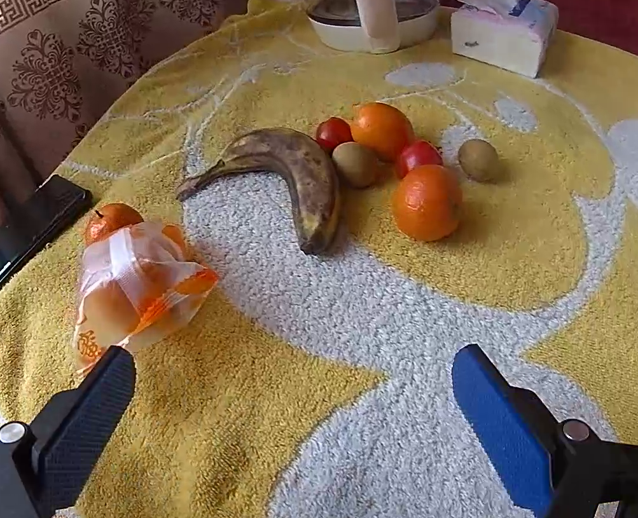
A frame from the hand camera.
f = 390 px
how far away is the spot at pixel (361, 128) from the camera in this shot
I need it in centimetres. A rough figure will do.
Its depth is about 23 cm.
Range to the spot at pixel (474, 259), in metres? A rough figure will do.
The spot at pixel (474, 259) sits about 0.19 m away.
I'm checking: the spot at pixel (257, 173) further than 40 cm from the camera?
No
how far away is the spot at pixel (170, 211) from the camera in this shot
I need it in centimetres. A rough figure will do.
Close to 25 cm.
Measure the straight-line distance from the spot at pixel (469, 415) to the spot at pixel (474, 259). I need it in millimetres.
It comes to 113 mm.
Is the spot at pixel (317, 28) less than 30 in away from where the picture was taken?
Yes
